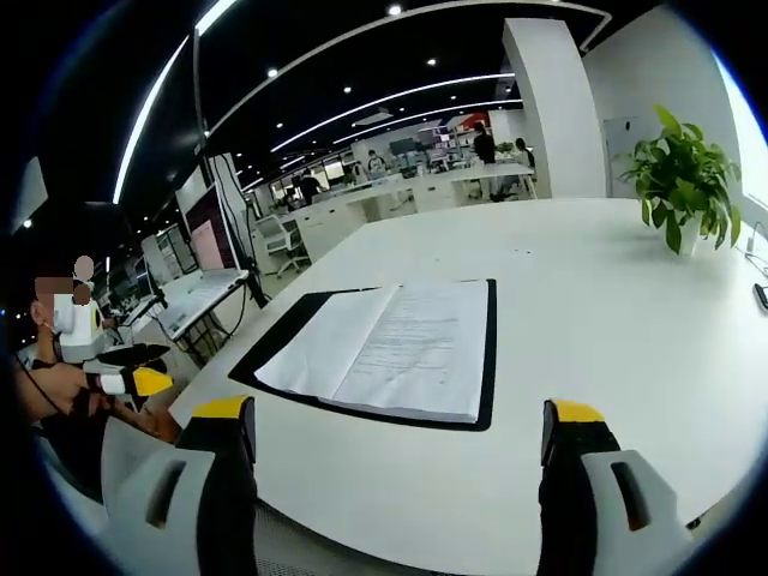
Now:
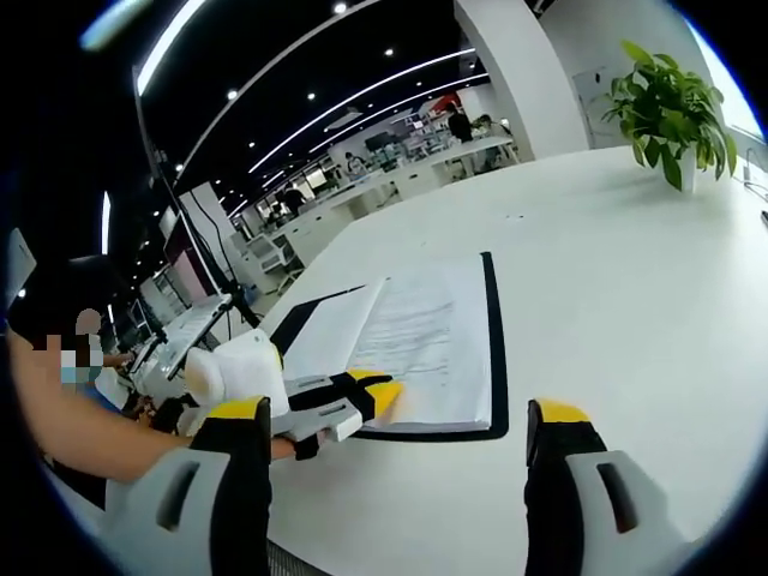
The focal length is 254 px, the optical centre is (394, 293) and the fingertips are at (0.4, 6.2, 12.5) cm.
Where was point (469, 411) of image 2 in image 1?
[462, 406]
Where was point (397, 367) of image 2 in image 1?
[403, 361]
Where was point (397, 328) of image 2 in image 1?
[406, 329]
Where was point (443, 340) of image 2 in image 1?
[446, 346]
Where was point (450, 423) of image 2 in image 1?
[447, 413]
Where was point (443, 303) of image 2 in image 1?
[449, 316]
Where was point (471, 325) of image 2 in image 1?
[470, 339]
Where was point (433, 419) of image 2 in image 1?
[432, 408]
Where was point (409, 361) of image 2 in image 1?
[414, 358]
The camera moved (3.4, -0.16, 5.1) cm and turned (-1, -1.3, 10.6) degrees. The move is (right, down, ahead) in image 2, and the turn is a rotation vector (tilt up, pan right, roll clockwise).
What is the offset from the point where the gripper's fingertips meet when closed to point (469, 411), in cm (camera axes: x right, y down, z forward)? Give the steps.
Match in image 1: (462, 406)
Lens distortion: too large to triangulate
Depth ≈ 19.6 cm
Right of the camera ≈ 6.5 cm
Down from the camera ≈ 10.2 cm
Offset = (right, down, depth) − fingertips = (6.5, 10.2, 19.6) − (0.4, 6.2, 12.5) = (6.1, 4.0, 7.1) cm
Between the fingers? no
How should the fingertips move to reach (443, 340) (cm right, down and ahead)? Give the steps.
Match in image 1: (446, 346)
Lens distortion: too large to triangulate
Depth ≈ 28.3 cm
Right of the camera ≈ 5.6 cm
Down from the camera ≈ 5.3 cm
Offset = (right, down, depth) − fingertips = (5.6, 5.3, 28.3) − (0.4, 6.2, 12.5) = (5.2, -0.9, 15.8) cm
Between the fingers? no
